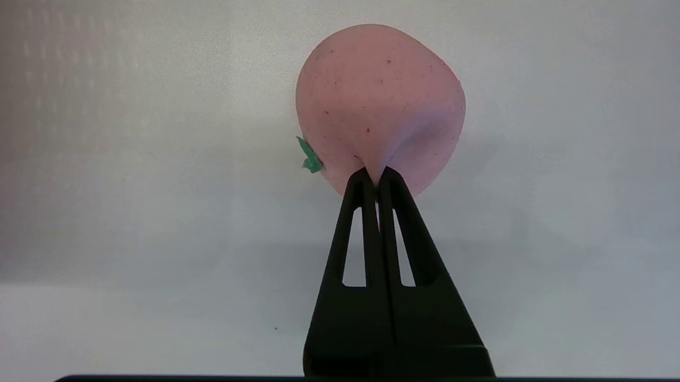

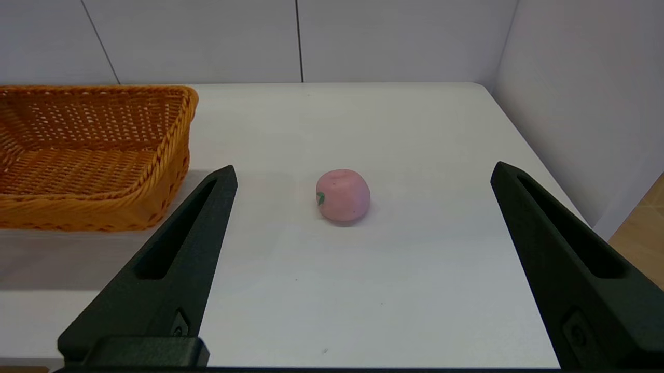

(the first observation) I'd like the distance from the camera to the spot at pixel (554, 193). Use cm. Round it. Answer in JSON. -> {"value_cm": 18}
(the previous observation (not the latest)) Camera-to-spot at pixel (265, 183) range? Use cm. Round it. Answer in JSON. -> {"value_cm": 17}
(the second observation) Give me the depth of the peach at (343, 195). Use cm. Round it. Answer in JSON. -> {"value_cm": 37}
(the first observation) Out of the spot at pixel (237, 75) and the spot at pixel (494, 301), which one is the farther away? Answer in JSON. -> {"value": "spot at pixel (494, 301)"}
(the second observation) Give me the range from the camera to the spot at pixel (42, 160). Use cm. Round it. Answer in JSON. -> {"value_cm": 48}
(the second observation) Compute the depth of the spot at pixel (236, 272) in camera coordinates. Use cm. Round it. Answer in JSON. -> {"value_cm": 35}
